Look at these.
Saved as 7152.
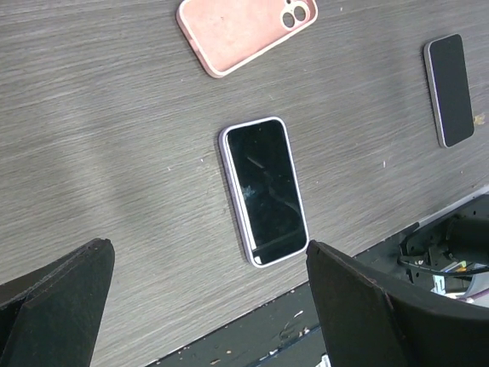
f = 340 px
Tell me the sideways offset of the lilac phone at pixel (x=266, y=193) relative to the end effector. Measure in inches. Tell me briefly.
2.2 in to the right or so.
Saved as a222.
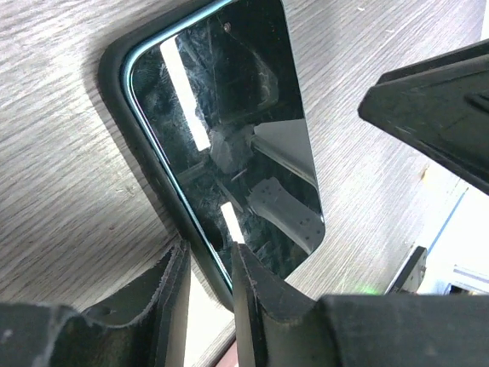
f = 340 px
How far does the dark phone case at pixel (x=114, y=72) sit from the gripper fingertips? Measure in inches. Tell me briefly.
3.2 in in a straight line.
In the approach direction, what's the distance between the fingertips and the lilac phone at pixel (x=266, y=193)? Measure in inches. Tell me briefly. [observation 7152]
The lilac phone at pixel (x=266, y=193): 6.0 in.
